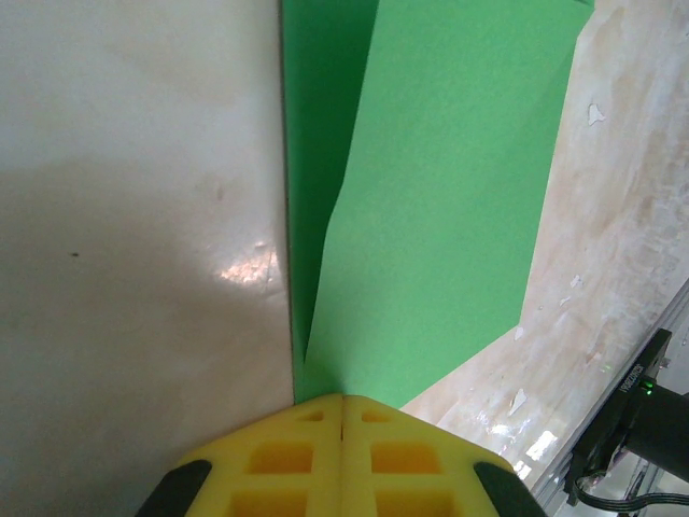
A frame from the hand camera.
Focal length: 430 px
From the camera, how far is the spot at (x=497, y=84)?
Roughly 8.7 centimetres.
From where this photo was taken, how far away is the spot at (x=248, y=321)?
Roughly 7.0 centimetres.
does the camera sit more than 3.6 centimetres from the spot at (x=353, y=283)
Yes.
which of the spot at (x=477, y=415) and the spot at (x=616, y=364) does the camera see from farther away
The spot at (x=616, y=364).
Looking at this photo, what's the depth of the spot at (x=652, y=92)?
Roughly 17.2 centimetres.
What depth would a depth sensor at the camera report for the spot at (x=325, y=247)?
Roughly 7.4 centimetres.
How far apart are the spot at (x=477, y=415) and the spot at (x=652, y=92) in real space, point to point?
Roughly 14.9 centimetres.
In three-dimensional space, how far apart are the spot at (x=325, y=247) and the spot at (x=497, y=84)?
Roughly 5.1 centimetres.
